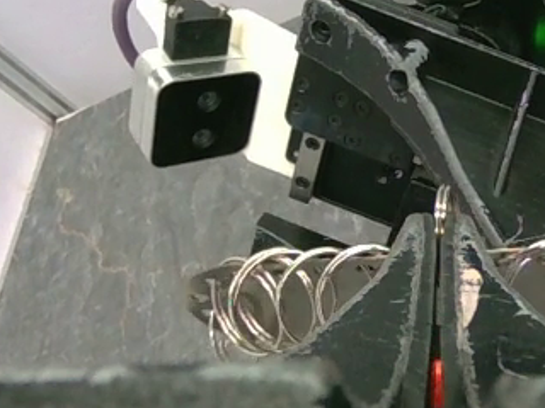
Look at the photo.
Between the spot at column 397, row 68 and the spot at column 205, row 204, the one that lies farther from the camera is the spot at column 205, row 204.
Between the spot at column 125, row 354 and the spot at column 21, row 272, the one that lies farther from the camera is the spot at column 21, row 272.
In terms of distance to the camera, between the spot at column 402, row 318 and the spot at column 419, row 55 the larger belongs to the spot at column 419, row 55.
